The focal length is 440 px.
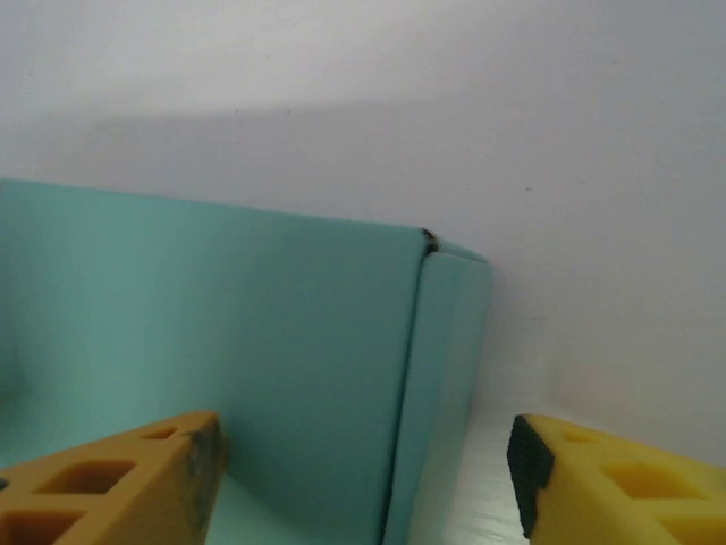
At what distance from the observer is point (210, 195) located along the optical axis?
0.154 m

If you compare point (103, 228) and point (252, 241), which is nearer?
point (252, 241)

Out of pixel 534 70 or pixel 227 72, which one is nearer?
pixel 534 70

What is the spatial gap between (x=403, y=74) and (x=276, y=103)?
0.044m

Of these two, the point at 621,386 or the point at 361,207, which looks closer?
the point at 621,386

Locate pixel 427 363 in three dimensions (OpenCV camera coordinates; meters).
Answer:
(0.011, 0.016, 0.079)

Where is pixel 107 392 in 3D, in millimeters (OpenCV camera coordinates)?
(-68, 32, 116)

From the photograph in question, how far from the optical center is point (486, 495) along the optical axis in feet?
0.363

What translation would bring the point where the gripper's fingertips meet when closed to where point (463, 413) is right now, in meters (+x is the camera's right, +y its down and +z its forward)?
(0.022, -0.002, 0.012)

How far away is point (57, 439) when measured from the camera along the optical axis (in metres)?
0.126

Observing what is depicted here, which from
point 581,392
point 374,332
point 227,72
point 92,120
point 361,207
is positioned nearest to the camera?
point 374,332

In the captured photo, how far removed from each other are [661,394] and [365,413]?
0.212 ft

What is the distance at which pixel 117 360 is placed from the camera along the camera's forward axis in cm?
11.4

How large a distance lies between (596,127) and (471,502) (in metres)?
0.096

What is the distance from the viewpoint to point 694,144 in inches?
3.62

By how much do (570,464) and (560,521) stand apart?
1.2 centimetres

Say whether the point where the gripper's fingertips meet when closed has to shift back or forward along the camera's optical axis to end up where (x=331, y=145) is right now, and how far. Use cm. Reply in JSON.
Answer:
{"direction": "forward", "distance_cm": 3.8}

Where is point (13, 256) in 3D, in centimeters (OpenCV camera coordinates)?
(-10.9, -0.5, 13.6)

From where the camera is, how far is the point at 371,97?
12.6cm

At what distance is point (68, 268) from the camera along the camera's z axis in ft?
0.406

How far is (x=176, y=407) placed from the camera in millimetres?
104

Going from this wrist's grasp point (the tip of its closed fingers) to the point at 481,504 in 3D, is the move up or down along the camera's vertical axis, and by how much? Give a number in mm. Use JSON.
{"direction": "down", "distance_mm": 23}

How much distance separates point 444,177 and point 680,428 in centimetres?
7.7

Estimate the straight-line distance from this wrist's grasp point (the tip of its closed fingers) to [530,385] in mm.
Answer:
42

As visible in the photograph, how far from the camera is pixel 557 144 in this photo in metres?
0.104

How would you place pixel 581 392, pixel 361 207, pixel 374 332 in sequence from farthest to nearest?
1. pixel 361 207
2. pixel 581 392
3. pixel 374 332
